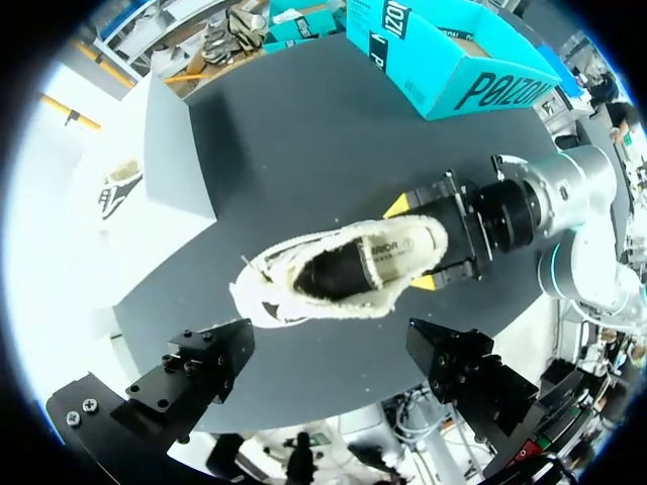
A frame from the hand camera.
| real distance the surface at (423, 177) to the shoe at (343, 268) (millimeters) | 183 |
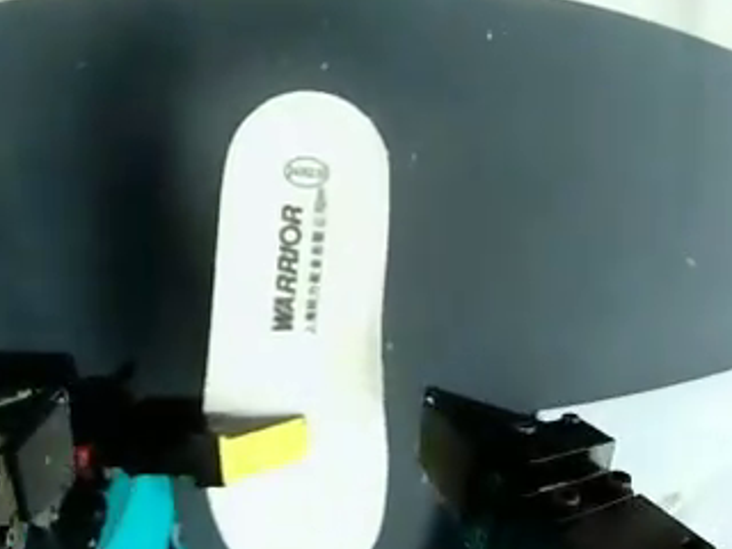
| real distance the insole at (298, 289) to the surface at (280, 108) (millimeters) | 71 |
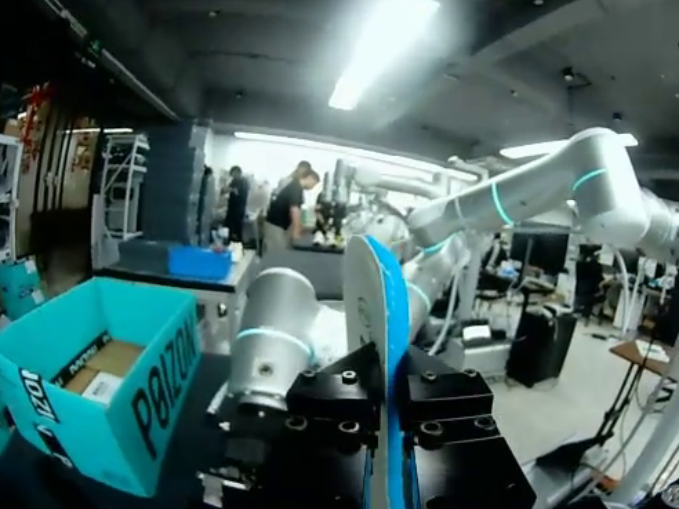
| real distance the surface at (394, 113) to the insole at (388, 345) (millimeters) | 3936 |
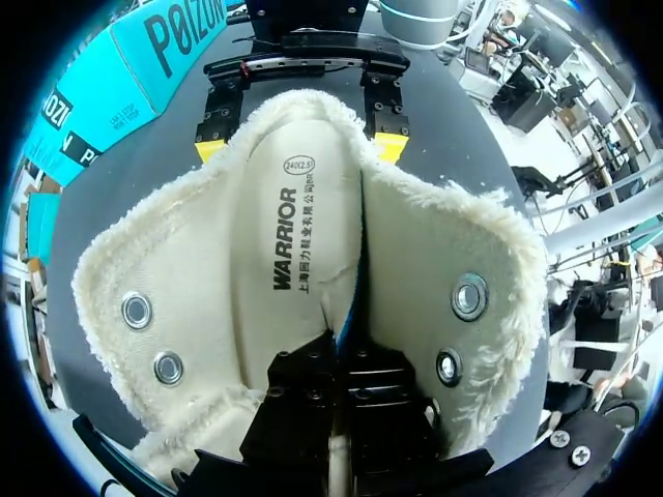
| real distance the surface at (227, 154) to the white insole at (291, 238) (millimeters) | 51 |
